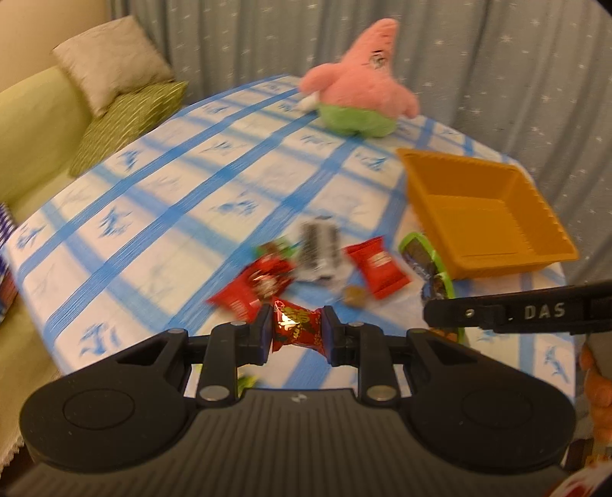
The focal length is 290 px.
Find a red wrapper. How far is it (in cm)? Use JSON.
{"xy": [385, 278], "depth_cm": 27.9}
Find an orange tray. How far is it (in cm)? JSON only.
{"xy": [485, 218], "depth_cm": 39.2}
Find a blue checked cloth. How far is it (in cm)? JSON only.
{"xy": [126, 256], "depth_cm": 28.5}
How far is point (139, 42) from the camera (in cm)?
87.4
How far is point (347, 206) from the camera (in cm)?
38.0
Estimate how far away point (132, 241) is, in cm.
30.0
